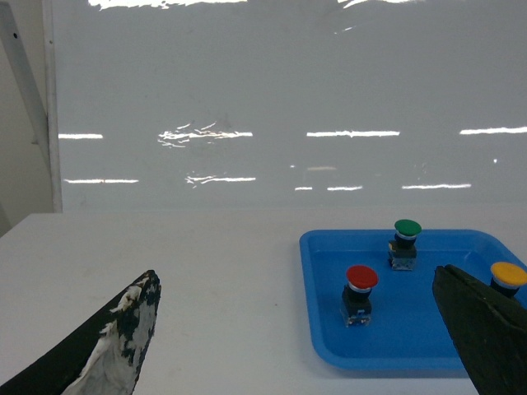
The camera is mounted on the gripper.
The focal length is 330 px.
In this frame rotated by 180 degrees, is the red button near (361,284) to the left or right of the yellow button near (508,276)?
Right.

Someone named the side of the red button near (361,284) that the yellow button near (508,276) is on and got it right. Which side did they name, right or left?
Right.

